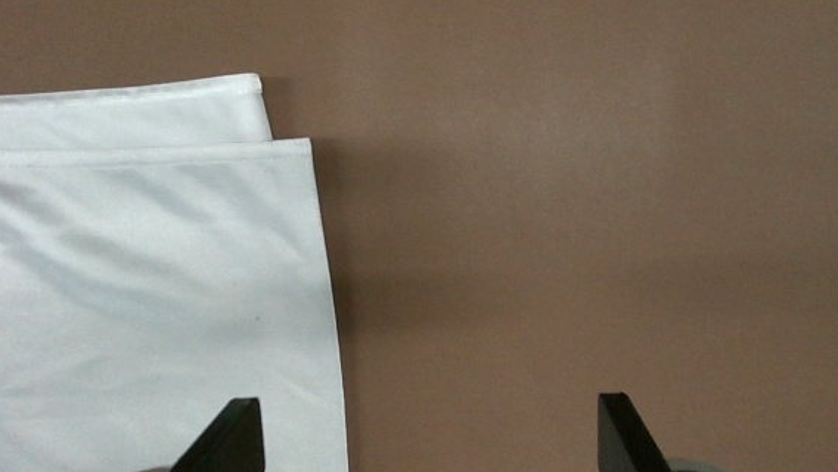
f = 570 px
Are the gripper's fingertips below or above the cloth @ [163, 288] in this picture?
below

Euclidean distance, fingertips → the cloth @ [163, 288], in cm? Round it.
24 cm

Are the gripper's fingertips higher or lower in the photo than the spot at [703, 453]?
higher

